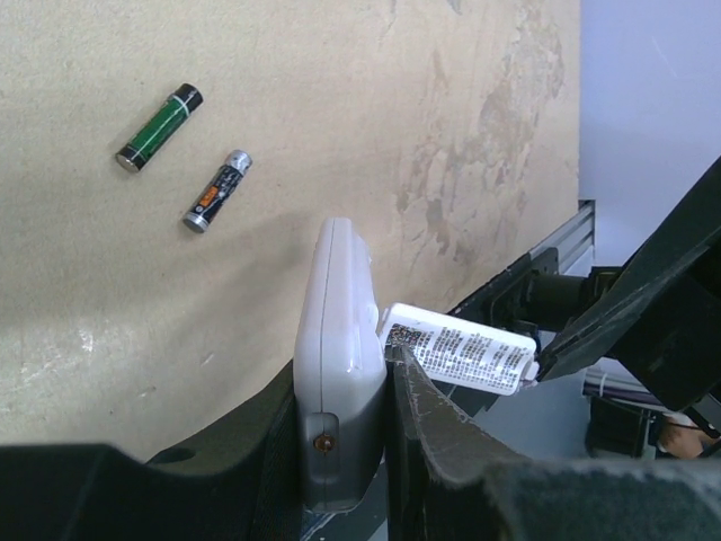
From where this photo was taken, how far away is point [82, 237] (m)? Round it. Use a full sentence.
Looking through the camera, point [82, 237] is about 0.18 meters away.

What's the range from the camera to the thin white cover located at [457, 348] (m)? Round it. Use a full sentence.
The distance from the camera to the thin white cover located at [457, 348] is 0.17 meters.

i need the depth for the black battery located at [216, 192]
I need it in m. Round it. Use a full sentence.
The distance between the lens and the black battery located at [216, 192] is 0.21 meters.

Work out how much farther point [149, 54] lies from the camera than point [447, 462] does. I need it in m. Round it. Use a full sentence.
The extra depth of point [149, 54] over point [447, 462] is 0.13 meters.

